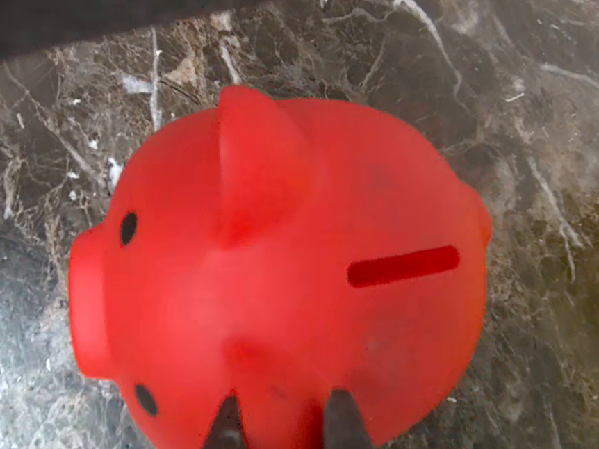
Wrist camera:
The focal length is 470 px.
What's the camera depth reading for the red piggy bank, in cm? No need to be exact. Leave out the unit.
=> 10
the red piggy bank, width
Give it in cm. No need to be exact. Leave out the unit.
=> 10
